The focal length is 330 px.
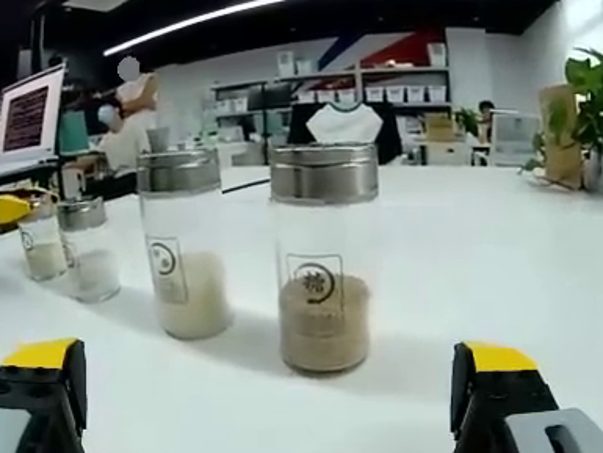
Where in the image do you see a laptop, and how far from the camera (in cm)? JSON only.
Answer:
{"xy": [30, 115], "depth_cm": 60.3}

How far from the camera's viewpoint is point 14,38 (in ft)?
6.727

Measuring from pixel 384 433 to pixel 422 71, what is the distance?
503.4 cm

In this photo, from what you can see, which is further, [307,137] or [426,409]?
[307,137]

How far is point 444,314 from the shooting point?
0.218 meters

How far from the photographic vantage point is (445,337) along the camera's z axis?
0.627ft

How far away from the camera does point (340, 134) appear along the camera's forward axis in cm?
130.7

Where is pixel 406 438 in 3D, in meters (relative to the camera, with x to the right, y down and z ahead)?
(0.049, 0.095, 0.121)

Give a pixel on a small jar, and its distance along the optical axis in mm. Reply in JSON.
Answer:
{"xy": [93, 260], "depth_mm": 232}

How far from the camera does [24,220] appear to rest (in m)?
0.246

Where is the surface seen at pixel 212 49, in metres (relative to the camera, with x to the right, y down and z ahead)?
(-1.479, -3.003, 4.895)

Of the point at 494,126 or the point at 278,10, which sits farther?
the point at 278,10

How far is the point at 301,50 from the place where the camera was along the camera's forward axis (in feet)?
15.384

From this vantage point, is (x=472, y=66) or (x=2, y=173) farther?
(x=472, y=66)

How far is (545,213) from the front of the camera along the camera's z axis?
0.430m

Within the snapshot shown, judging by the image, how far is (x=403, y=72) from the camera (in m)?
4.343

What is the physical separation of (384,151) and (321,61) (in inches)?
159.91

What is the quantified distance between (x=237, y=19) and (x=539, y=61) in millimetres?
4590

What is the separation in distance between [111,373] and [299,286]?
0.411 ft
